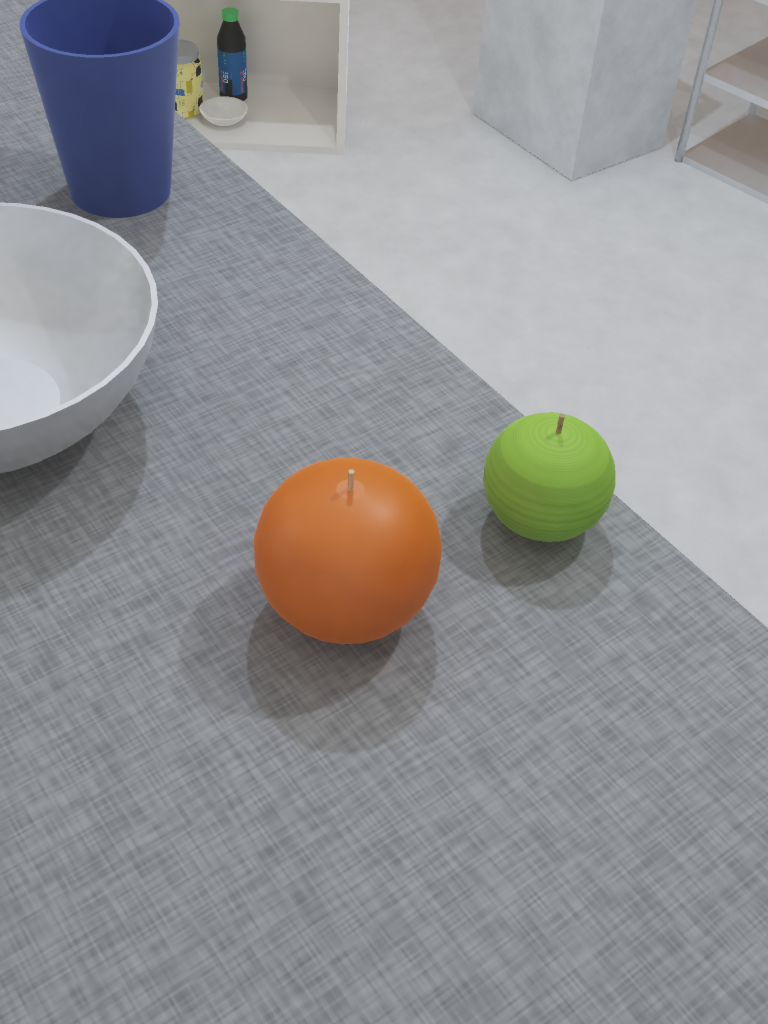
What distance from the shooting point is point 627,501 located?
1.584 metres

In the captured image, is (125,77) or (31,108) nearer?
(125,77)

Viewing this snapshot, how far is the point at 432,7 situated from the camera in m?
2.599

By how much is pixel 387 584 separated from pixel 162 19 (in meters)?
0.422

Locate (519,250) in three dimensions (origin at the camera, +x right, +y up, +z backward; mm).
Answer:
(223, 431, -1975)

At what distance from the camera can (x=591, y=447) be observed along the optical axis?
1.791 feet

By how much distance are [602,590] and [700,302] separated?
1448 mm

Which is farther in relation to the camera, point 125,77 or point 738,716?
point 125,77

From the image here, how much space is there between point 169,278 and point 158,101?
10.3 cm

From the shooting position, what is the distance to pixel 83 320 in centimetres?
64.5

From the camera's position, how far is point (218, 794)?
474 millimetres

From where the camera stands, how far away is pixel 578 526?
55.0 cm

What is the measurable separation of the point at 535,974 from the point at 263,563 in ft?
0.625

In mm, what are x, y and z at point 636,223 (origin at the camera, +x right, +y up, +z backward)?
(432, 494, -2049)

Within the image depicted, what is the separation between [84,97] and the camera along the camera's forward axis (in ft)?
2.233

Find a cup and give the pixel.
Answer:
(108, 97)

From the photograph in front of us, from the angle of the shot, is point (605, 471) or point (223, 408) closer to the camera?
point (605, 471)

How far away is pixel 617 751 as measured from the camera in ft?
1.633
